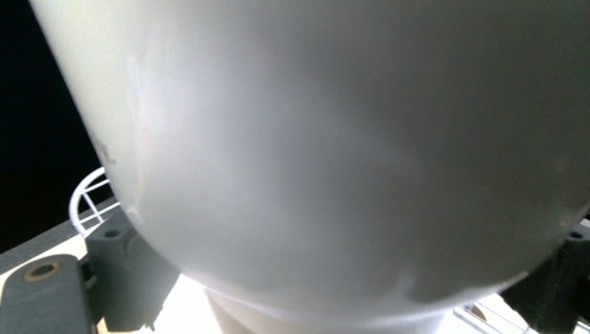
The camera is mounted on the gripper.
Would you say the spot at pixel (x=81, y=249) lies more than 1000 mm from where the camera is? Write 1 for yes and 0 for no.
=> 0
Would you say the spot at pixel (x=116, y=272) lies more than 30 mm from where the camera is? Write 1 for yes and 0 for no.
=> 1
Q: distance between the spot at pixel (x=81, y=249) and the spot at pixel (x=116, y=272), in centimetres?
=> around 57.8 cm
